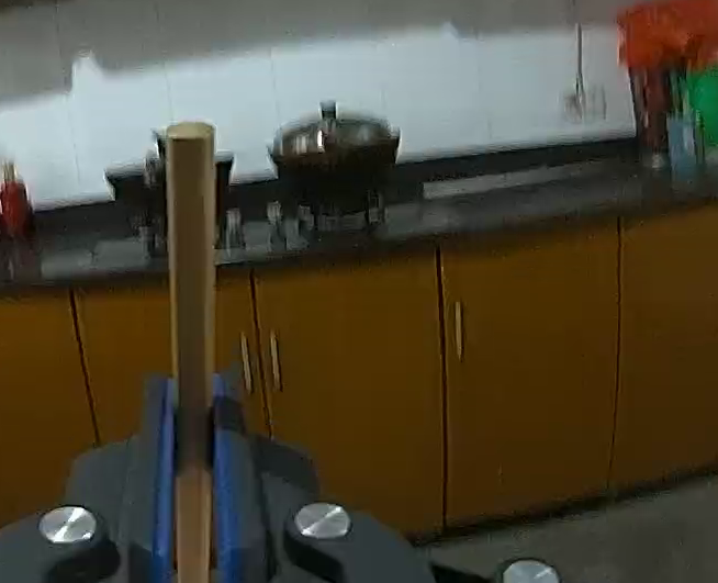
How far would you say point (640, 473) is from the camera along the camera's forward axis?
1552 millimetres

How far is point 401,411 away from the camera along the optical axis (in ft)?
4.75

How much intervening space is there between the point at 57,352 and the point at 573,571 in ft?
4.09

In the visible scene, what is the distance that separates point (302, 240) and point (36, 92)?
1.01 metres

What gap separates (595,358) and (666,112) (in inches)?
31.76

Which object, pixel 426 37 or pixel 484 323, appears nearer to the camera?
pixel 484 323

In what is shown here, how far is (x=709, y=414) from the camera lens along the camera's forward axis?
60.21 inches

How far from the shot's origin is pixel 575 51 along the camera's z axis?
1873mm

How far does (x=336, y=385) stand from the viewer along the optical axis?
141.7cm

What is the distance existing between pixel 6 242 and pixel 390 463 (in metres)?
1.23

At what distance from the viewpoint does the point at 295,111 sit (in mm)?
1832

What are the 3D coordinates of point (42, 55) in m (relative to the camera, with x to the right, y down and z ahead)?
(-0.904, -0.691, 1.724)

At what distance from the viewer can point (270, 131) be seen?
72.25 inches

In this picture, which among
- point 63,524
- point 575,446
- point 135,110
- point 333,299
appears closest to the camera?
point 63,524

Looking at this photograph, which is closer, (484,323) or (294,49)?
(484,323)

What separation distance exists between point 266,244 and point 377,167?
357 mm

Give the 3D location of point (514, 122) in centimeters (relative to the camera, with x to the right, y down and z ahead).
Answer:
(46.8, -47.5, 189.8)

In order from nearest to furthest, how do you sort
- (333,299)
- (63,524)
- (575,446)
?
(63,524)
(333,299)
(575,446)

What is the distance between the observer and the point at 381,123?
5.099 feet

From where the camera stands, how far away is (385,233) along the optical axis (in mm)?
1389

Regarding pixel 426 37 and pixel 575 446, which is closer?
pixel 575 446

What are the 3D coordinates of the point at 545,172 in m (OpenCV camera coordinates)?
(0.555, -0.329, 1.908)

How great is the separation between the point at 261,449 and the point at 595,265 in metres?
1.42
